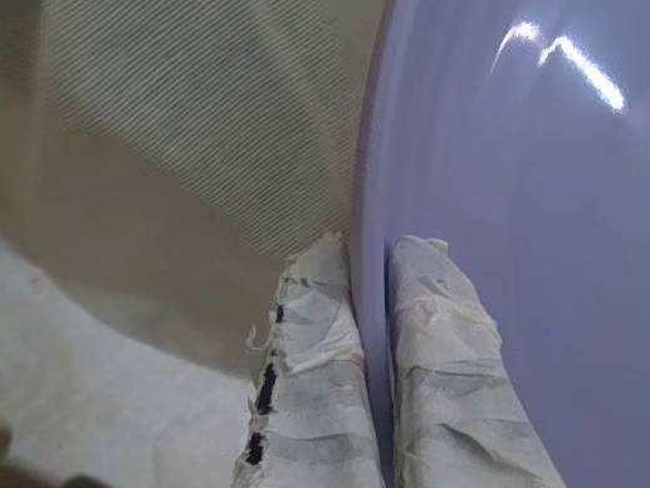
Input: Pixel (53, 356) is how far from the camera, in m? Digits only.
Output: 0.593
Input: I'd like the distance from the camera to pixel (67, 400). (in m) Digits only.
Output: 0.602
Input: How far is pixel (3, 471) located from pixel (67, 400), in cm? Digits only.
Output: 7.1
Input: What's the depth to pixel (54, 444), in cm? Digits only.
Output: 60.4
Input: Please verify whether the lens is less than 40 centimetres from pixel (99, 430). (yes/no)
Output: no
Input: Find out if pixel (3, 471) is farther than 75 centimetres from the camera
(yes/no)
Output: no
